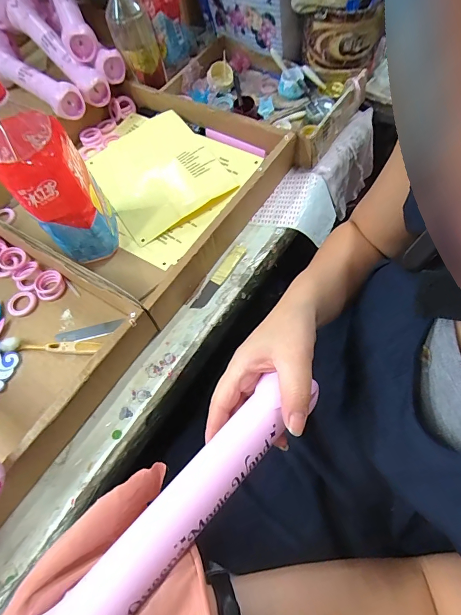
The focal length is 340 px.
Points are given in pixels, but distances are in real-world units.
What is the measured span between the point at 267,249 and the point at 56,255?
0.276m

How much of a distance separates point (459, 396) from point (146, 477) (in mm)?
231

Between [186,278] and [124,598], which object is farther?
[186,278]

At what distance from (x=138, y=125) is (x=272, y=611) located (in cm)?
67.7

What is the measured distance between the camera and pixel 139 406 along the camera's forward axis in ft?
1.288

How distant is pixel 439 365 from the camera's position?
0.234 meters

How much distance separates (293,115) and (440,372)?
533 mm

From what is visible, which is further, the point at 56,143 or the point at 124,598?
the point at 56,143

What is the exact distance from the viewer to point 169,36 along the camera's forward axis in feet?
2.075

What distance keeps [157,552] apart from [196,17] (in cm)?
83.4

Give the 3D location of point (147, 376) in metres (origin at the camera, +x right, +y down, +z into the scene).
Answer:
(-0.099, 0.085, 0.411)

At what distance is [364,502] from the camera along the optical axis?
1.191 ft

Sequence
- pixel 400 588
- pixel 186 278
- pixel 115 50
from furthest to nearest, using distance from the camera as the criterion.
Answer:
pixel 115 50 → pixel 186 278 → pixel 400 588

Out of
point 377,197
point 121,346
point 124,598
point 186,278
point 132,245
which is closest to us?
point 124,598

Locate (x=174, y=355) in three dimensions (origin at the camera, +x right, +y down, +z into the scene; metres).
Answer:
(-0.069, 0.062, 0.422)

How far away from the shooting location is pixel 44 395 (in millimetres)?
407

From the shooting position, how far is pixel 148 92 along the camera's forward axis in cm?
63.7

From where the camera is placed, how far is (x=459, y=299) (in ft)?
0.671

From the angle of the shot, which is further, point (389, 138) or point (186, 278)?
point (389, 138)

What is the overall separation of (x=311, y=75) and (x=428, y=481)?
0.674 meters

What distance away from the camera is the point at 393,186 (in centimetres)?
31.6

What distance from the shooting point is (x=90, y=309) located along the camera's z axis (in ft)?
1.510

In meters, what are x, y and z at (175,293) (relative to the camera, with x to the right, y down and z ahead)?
(-0.066, -0.015, 0.428)
